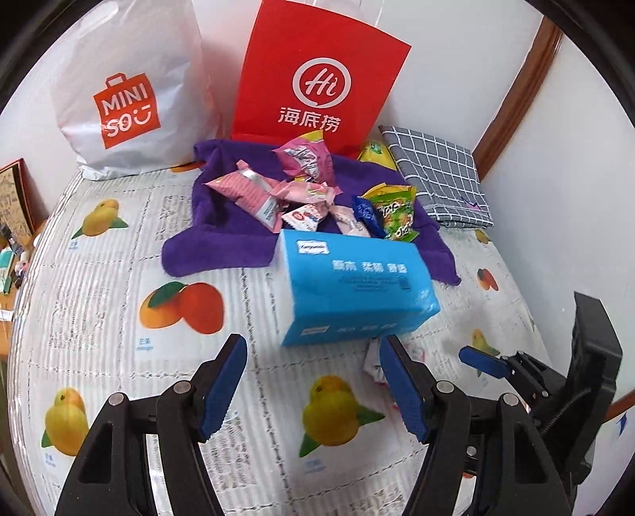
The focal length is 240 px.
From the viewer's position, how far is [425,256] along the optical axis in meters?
0.298

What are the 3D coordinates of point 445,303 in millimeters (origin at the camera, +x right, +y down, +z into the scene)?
(187, 39, 307)

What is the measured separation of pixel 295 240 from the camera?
0.675 feet

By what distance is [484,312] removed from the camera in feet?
1.075

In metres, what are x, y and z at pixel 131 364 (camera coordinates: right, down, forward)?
(-0.152, 0.075, 0.153)

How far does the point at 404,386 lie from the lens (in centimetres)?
8.1

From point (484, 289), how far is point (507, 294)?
0.312ft

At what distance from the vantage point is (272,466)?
144mm

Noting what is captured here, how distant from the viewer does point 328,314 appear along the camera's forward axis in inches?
7.03

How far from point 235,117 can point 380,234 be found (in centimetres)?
27.1

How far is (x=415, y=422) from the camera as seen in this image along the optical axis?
6.7 centimetres

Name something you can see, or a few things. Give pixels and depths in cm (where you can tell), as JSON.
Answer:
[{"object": "blue tissue pack", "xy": [353, 286], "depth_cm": 19.4}, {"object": "red paper bag", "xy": [317, 79], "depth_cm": 26.0}, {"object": "white MINISO bag", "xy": [127, 87]}, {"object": "yellow packet", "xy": [375, 153], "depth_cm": 41.6}, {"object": "folded grey checked cloth", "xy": [436, 174], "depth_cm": 46.2}, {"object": "purple cloth", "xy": [222, 237], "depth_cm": 21.1}]

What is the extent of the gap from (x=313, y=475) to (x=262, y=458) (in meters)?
0.044

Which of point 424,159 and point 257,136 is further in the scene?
point 424,159

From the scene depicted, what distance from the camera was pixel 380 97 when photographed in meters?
0.298

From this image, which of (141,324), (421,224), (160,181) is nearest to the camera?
(141,324)

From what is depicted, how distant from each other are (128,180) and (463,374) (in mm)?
527

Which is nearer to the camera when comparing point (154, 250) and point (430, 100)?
point (154, 250)
